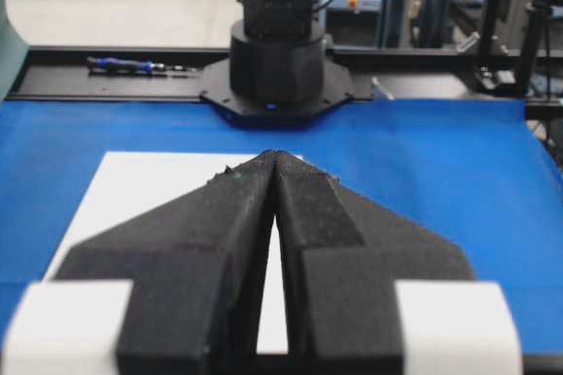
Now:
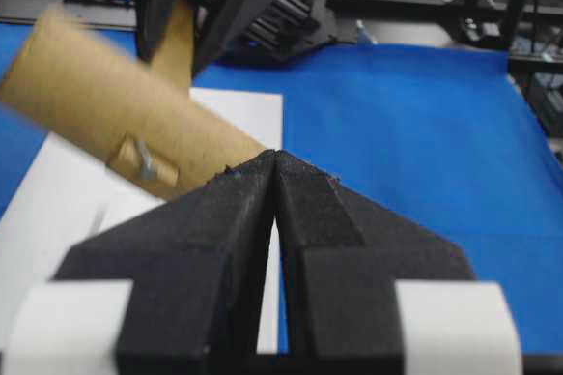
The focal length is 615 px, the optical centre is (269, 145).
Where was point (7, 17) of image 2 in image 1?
[35, 95]
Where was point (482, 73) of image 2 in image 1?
[499, 122]
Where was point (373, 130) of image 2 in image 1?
[393, 186]
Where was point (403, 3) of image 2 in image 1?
[417, 56]
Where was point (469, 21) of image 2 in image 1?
[484, 70]
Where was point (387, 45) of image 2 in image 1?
[403, 100]
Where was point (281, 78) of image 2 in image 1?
[300, 139]
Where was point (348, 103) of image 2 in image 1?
[367, 160]
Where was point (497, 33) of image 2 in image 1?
[512, 80]
